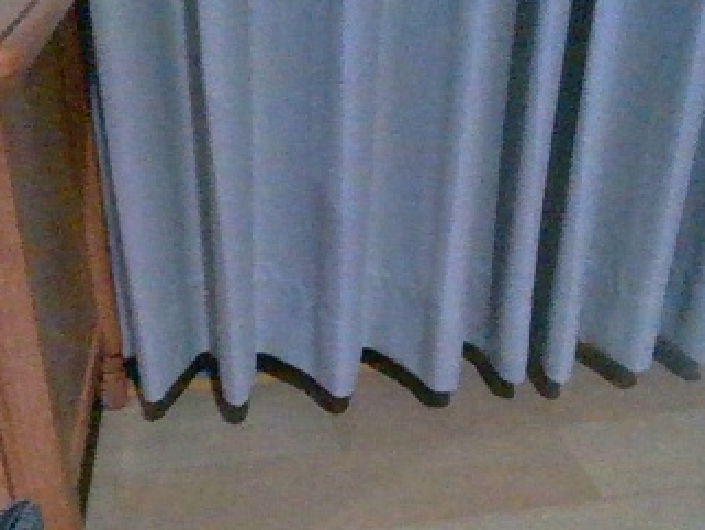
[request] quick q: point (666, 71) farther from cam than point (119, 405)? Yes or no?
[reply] No.
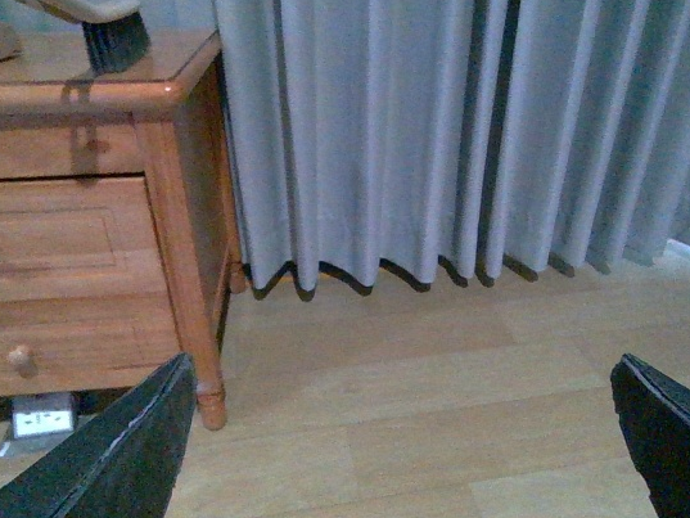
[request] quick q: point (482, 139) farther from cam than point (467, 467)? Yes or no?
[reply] Yes.
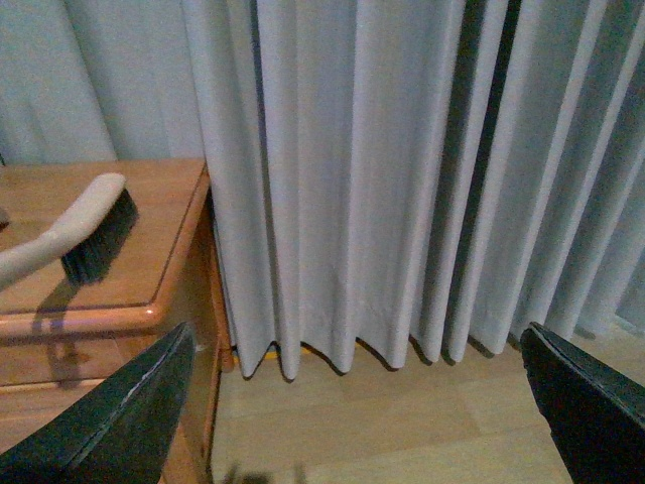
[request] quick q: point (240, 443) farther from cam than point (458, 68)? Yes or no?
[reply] Yes.
